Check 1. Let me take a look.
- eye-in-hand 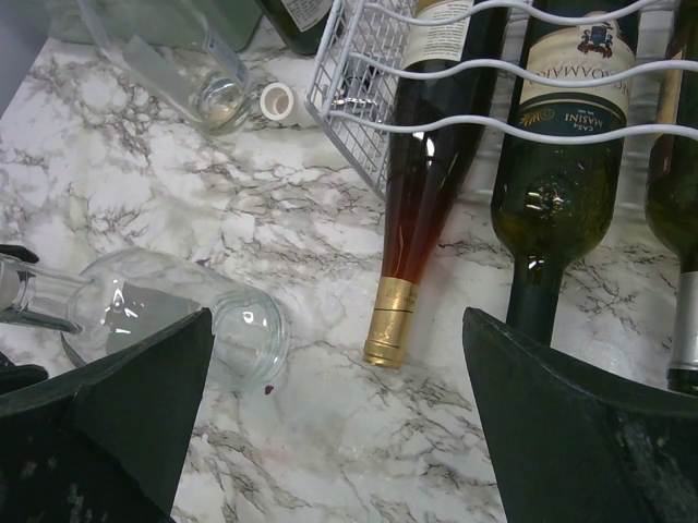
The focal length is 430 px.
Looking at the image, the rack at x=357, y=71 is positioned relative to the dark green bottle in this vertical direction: up.
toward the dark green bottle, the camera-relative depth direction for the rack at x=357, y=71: closer
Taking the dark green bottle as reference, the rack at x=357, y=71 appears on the left side in the photo.
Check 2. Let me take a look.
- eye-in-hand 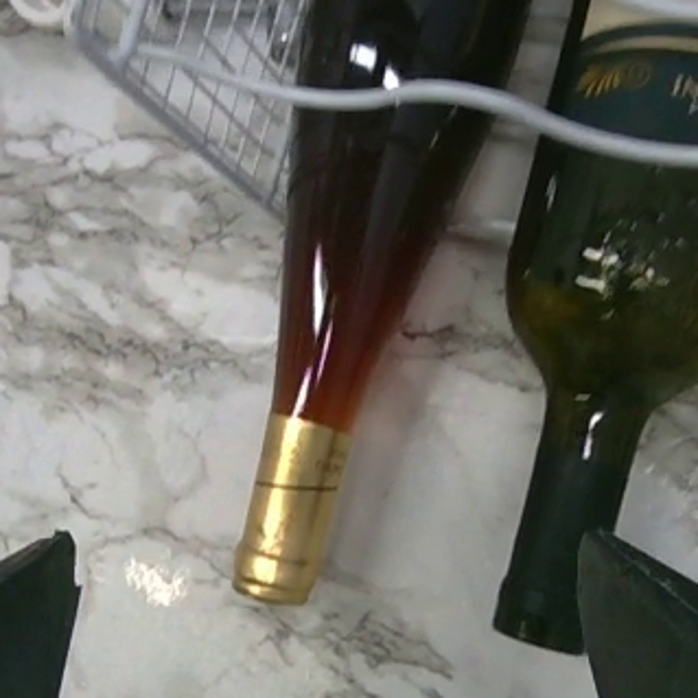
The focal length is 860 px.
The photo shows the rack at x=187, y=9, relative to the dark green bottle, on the left.
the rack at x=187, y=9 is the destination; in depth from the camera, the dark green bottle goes farther
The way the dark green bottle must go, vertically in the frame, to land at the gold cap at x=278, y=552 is down.
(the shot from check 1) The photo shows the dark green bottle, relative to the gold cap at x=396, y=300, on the right.
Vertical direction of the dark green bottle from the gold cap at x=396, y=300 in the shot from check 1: up
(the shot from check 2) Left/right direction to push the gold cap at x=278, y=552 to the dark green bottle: right.
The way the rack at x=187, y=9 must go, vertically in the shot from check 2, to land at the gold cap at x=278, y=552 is down.
